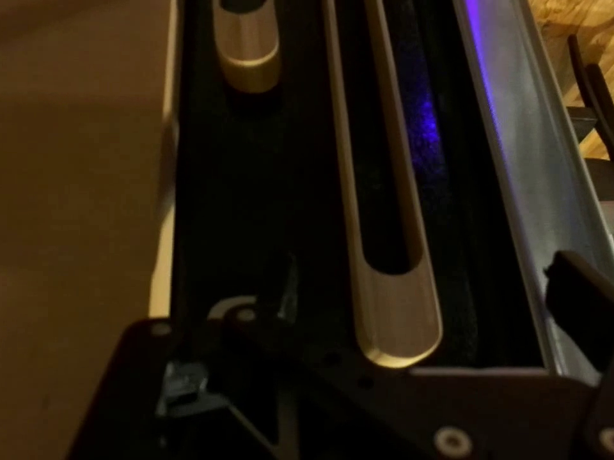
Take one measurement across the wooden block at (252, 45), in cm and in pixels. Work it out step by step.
Real span ≈ 2.5 cm
Edge pixels: (216, 47), (278, 44)
Span in pixels = √((278 − 216)² + (47 − 44)²) = 62 px
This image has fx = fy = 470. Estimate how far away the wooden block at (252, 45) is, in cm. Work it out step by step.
Depth = focal length × real span / span in pixels = 470 × 2.5 / 62 = 19.0 cm
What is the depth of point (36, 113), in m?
0.17
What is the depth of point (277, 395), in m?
0.10
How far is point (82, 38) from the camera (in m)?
0.18
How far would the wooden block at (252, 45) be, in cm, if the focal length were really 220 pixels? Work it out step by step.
Depth = focal length × real span / span in pixels = 220 × 2.5 / 62 = 8.9 cm
